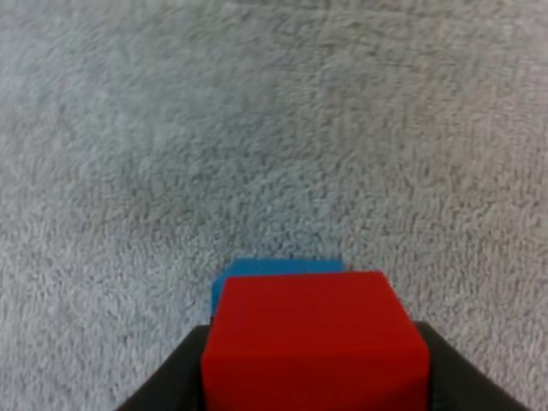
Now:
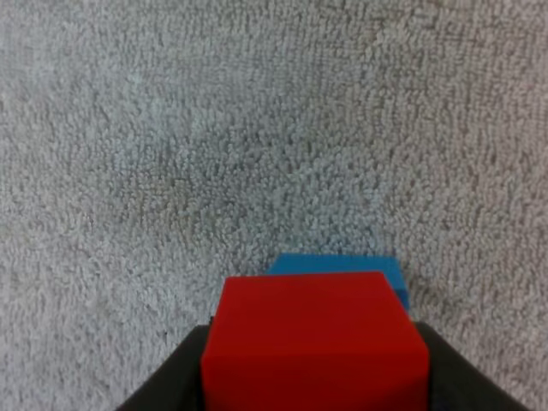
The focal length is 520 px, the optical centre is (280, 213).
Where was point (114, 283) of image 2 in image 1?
[75, 290]
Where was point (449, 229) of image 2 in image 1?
[388, 234]
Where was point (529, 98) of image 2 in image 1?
[458, 118]
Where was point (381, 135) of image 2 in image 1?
[328, 150]
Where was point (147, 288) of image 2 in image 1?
[108, 294]
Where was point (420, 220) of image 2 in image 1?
[363, 226]
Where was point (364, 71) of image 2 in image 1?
[314, 92]
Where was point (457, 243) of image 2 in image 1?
[396, 247]
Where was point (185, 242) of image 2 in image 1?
[145, 249]
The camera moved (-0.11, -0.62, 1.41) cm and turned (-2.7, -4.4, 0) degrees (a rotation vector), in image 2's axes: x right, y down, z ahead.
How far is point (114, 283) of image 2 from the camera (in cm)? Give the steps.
Match in image 1: (75, 290)
Lens distortion: small
With the camera's turn undone = (75, 290) rotated by (2.7, 4.4, 0) degrees = (121, 263)
Disparity in y = 263 − 283 = -20 px
Pixels from centre = 263 − 213 = 50 px
Depth = (focal length × move down − pixels from centre × move ahead) ÷ disparity = (520 × (-0.62) − 50 × 1.41) ÷ (-20) = (-322.4 − 70.5) ÷ (-20) = -392.9 ÷ (-20) = 19.6 cm
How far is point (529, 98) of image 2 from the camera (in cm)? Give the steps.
Match in image 1: (458, 118)
Lens distortion: small
With the camera's turn undone = (458, 118) rotated by (2.7, 4.4, 0) degrees = (506, 89)
Disparity in x = 506 − 529 = -23 px
Pixels from centre = 506 − 280 = 226 px
Depth = (focal length × move right − pixels from centre × move ahead) ÷ disparity = (520 × (-0.11) − 226 × 1.41) ÷ (-23) = (-57.2 − 318.66) ÷ (-23) = -375.86 ÷ (-23) = 16.3 cm
